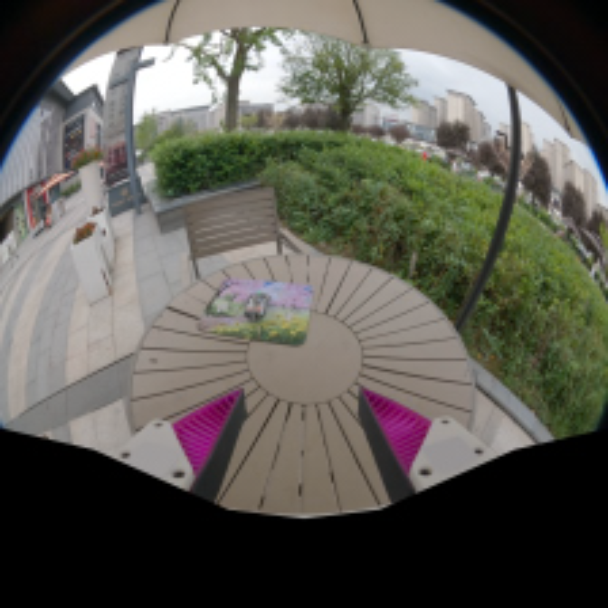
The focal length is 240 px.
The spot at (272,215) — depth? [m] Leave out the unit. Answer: 1.226
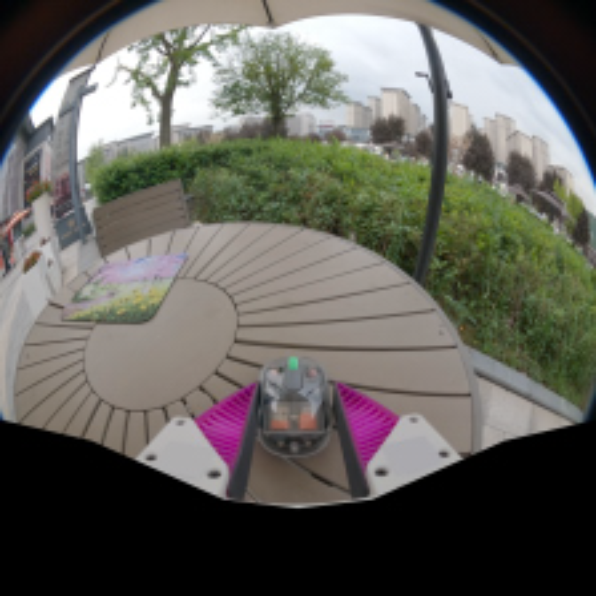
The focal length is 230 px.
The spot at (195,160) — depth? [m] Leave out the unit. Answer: 3.032
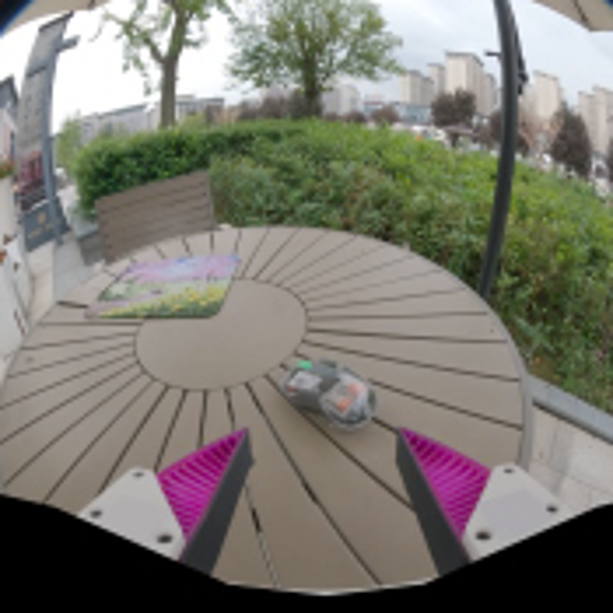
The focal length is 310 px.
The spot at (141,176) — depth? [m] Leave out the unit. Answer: 2.978
